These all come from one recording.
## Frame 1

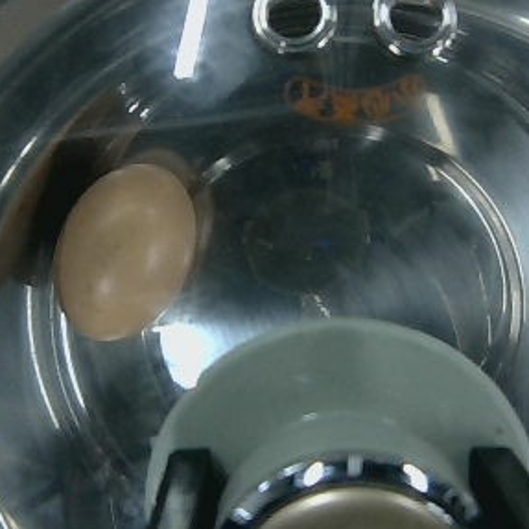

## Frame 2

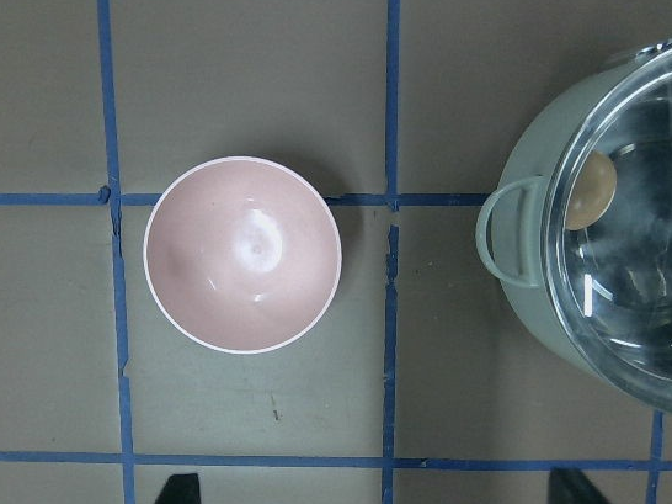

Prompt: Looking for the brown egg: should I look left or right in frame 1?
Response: left

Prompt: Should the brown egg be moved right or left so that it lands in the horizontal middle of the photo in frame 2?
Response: left

